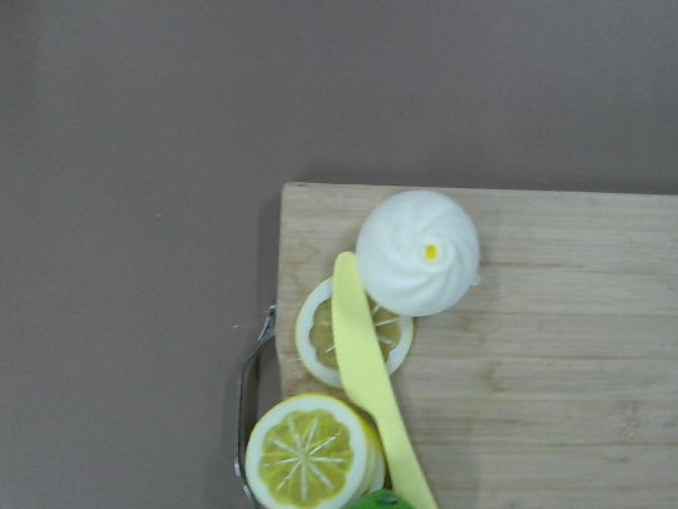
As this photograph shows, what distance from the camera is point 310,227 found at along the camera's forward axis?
29.3 cm

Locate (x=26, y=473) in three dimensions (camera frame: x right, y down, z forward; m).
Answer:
(-0.157, 0.110, 0.300)

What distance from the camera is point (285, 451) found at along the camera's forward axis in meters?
0.275

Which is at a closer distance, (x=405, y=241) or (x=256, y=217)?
(x=405, y=241)

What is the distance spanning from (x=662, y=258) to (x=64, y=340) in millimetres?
316

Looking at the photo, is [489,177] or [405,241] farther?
[489,177]

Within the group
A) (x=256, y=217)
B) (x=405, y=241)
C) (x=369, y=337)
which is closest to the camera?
(x=405, y=241)

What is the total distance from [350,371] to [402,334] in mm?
32

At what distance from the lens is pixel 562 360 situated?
0.303m

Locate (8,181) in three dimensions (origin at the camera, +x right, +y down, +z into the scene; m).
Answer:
(-0.167, -0.037, 0.302)

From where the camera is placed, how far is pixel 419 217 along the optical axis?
0.855ft

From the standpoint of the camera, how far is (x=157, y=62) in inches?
12.06

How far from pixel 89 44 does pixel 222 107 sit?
75 mm

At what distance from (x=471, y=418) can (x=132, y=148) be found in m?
0.223

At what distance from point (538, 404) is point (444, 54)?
0.193 meters

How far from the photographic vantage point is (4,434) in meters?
0.300

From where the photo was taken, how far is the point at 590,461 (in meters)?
0.303

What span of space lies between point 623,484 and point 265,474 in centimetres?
18.9

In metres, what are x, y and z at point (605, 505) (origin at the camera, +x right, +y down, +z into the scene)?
(0.141, 0.133, 0.303)

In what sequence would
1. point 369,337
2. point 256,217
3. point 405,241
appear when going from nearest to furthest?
point 405,241 < point 369,337 < point 256,217

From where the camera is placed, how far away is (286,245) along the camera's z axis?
0.958 ft

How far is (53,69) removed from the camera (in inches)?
11.96

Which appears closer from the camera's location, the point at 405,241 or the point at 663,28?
the point at 405,241
